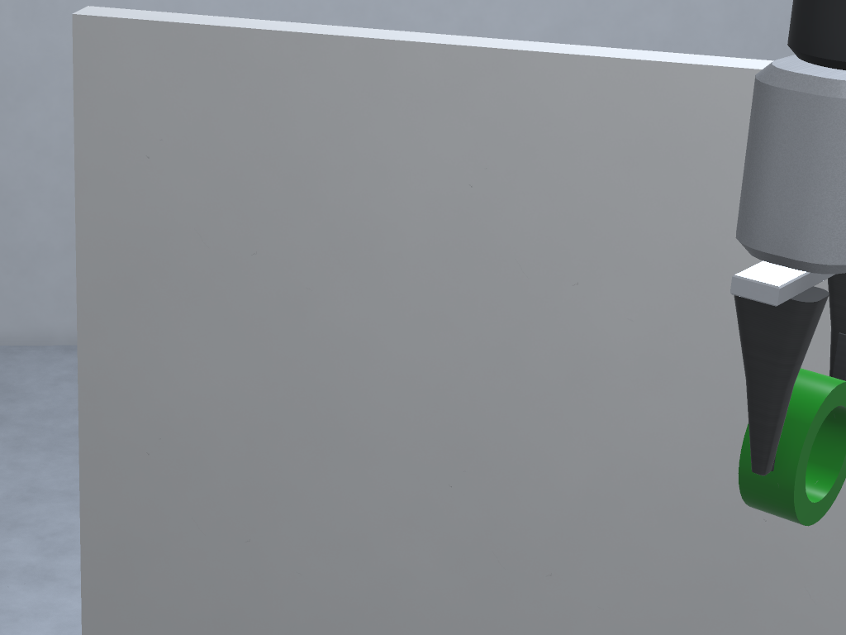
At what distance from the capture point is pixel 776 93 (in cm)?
47.4

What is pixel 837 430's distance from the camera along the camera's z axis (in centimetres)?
54.6

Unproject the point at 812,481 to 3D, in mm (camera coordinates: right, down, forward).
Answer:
(126, 53, 546)

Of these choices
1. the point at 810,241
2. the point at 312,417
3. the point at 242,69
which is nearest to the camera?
the point at 810,241

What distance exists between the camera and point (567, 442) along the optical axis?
0.701 metres

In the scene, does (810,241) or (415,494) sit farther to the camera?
(415,494)

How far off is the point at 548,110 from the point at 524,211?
4.2cm

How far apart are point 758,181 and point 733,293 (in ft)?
0.109

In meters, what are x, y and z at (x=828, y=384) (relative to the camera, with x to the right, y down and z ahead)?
(0.126, 0.021, 0.524)

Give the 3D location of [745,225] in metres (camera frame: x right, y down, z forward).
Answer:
(0.094, -0.027, 0.493)

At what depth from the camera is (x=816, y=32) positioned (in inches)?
18.86

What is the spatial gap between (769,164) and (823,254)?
0.030 metres

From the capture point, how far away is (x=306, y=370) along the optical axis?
2.314 feet

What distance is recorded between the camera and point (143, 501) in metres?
0.736

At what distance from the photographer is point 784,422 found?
517 mm

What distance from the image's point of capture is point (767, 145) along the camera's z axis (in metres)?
0.480

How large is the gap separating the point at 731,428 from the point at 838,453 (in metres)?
0.143

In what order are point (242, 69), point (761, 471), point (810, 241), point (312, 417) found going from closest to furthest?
point (810, 241)
point (761, 471)
point (242, 69)
point (312, 417)

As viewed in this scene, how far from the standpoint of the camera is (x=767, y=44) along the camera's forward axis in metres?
3.028

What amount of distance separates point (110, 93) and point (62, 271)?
7.695 feet

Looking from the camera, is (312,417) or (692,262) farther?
(312,417)

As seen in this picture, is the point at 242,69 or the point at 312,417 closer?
the point at 242,69

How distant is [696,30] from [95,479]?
7.936 feet
